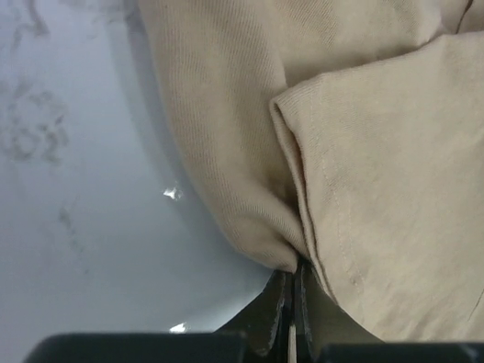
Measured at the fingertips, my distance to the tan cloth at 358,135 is 5.9cm.
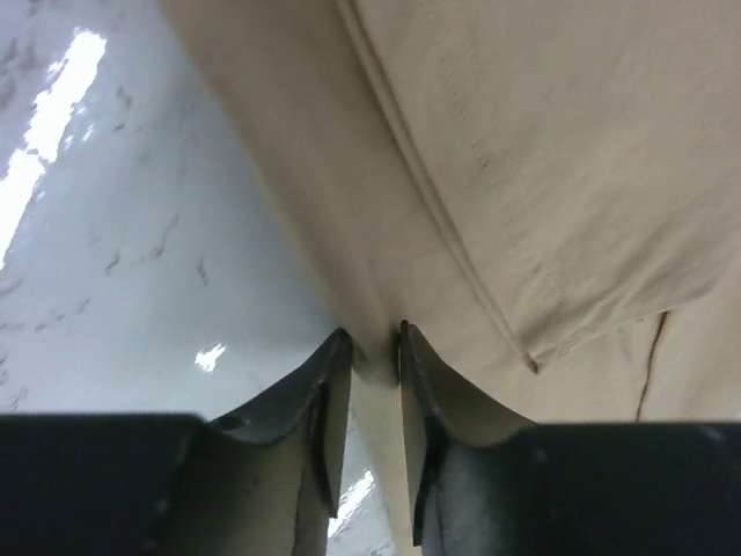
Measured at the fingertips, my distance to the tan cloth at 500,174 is 6.7cm.
